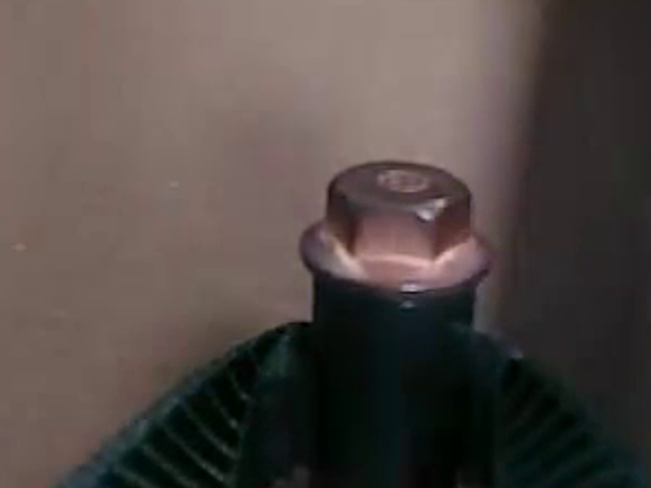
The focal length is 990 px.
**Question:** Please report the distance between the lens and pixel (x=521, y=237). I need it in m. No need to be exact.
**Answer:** 0.16 m

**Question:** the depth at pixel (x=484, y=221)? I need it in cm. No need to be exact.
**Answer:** 16 cm

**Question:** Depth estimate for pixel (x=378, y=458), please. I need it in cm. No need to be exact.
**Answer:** 12 cm

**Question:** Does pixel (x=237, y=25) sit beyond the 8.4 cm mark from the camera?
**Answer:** Yep

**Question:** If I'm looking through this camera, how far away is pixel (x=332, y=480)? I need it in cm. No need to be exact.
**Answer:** 13 cm

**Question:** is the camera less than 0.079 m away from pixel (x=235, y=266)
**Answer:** Nope

